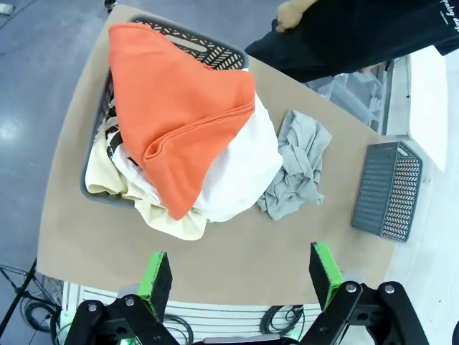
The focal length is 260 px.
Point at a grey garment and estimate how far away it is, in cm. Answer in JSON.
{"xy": [305, 139], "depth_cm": 59.8}
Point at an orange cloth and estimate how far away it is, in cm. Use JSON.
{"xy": [182, 109], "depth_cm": 33.5}
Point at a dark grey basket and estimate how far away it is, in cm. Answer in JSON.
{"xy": [384, 208], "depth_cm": 64.6}
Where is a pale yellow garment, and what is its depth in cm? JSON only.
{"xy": [102, 177], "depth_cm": 33.4}
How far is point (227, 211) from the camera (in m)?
0.417
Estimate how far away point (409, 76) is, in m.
0.954
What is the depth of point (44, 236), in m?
0.415
